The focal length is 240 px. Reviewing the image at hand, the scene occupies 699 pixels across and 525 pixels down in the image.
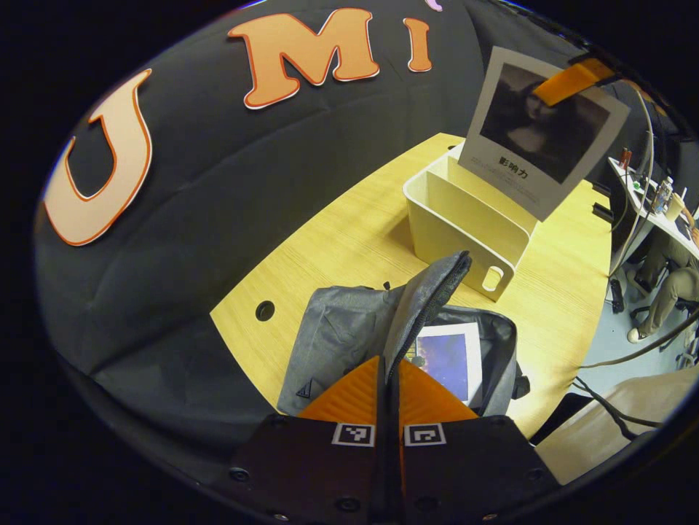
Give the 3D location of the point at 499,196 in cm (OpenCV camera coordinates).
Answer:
(31.5, -16.4, 40.2)

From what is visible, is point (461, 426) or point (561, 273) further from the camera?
point (561, 273)

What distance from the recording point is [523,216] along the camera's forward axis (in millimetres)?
382

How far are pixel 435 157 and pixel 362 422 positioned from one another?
887mm

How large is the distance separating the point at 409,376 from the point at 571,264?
56.8cm

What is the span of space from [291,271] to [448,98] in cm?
92.4

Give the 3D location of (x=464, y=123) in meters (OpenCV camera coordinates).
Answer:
(0.467, -0.694, 0.748)

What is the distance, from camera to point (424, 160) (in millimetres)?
733

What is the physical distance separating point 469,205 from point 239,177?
454 mm

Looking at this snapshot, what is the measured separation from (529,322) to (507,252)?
171 mm

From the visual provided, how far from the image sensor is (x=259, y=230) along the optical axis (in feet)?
1.796

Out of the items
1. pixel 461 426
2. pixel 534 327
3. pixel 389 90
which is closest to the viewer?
pixel 461 426

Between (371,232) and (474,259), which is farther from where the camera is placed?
(371,232)

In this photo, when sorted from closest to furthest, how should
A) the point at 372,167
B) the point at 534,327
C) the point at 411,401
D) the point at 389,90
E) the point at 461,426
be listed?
the point at 461,426
the point at 411,401
the point at 534,327
the point at 389,90
the point at 372,167

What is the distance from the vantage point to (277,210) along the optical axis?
1.808 feet

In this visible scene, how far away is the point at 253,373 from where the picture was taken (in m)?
0.440

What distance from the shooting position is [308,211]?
0.639 metres

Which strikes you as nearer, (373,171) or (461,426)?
(461,426)

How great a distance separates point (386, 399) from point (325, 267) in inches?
18.60

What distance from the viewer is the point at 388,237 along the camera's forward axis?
56.2 centimetres

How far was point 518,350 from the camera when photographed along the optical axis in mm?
326

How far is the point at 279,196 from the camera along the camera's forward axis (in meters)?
0.528

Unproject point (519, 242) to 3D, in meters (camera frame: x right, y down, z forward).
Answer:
(0.300, -0.043, 0.333)
